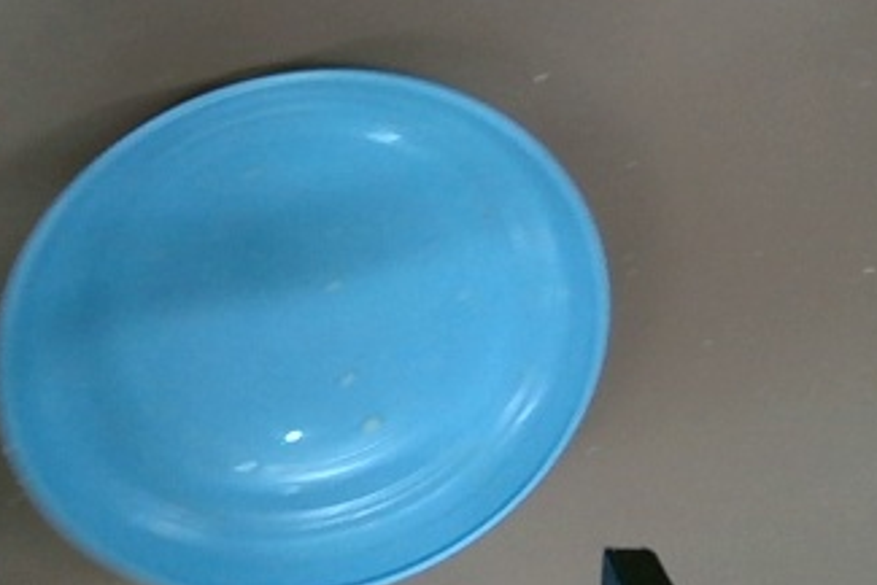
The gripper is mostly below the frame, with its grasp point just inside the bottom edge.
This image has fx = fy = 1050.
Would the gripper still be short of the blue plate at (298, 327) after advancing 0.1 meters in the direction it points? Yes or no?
yes
